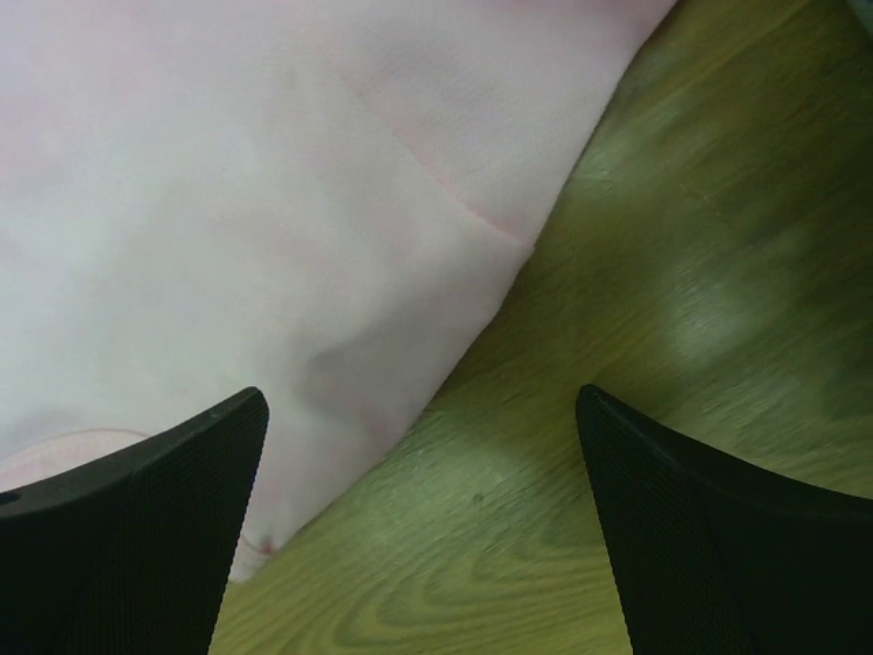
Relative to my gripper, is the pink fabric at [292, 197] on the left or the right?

left

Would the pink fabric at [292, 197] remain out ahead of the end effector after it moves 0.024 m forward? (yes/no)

Yes

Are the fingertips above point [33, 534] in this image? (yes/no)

Yes

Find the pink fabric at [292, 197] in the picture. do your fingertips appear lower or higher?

Lower

